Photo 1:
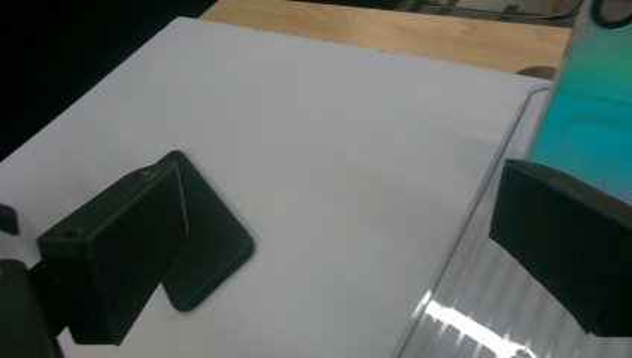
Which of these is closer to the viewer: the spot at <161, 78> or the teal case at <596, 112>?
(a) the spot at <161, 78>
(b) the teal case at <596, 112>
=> (b) the teal case at <596, 112>
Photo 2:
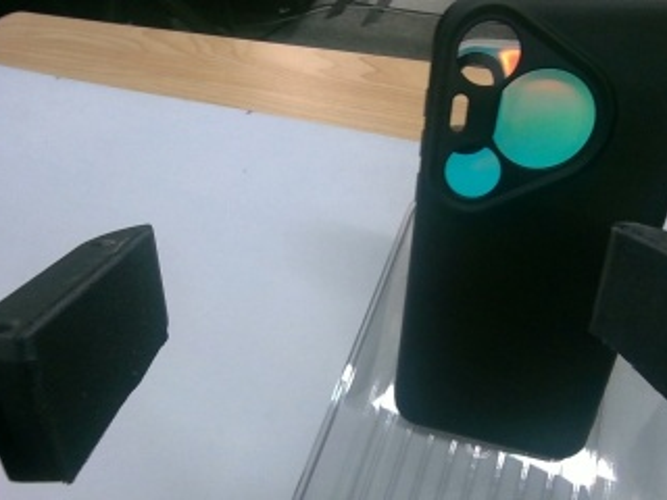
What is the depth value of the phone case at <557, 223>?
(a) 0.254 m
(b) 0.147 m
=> (b) 0.147 m
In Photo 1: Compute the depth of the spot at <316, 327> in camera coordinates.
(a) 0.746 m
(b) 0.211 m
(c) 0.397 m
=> (b) 0.211 m
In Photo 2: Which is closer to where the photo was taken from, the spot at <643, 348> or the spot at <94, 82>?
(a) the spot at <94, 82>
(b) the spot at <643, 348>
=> (b) the spot at <643, 348>
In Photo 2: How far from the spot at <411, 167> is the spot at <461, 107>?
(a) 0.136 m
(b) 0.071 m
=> (a) 0.136 m
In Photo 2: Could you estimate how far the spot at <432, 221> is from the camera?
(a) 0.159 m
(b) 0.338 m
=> (a) 0.159 m
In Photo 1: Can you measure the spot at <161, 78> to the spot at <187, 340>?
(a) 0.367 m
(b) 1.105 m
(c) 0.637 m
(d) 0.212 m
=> (a) 0.367 m
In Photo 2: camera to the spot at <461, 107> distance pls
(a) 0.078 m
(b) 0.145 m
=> (b) 0.145 m
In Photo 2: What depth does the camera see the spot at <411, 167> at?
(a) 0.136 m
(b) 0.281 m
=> (b) 0.281 m
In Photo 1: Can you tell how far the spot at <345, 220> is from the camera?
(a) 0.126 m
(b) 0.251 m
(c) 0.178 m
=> (b) 0.251 m
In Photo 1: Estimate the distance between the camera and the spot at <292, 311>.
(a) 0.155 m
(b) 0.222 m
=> (b) 0.222 m
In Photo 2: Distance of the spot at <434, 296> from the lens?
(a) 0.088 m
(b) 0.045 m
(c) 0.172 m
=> (c) 0.172 m
